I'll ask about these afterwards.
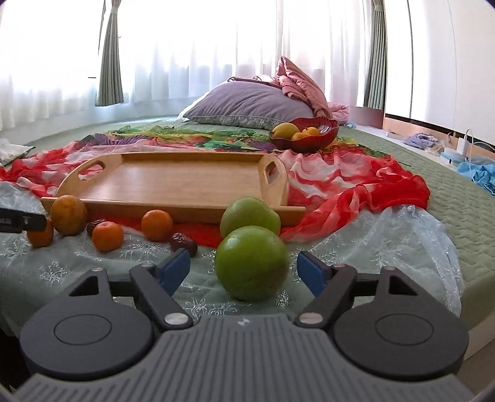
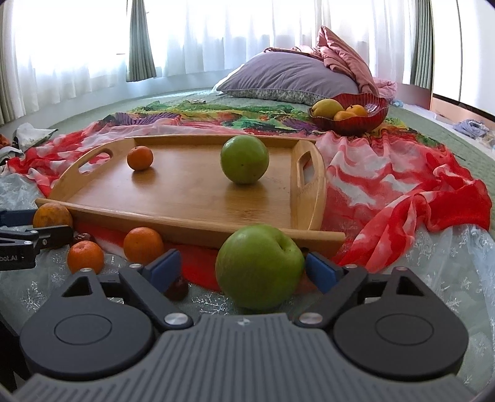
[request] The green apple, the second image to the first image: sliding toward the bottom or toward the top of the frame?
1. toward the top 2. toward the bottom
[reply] 2. toward the bottom
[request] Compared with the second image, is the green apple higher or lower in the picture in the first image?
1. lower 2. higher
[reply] 1. lower
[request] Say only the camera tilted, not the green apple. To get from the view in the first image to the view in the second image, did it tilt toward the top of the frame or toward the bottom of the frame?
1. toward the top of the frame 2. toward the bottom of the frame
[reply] 2. toward the bottom of the frame
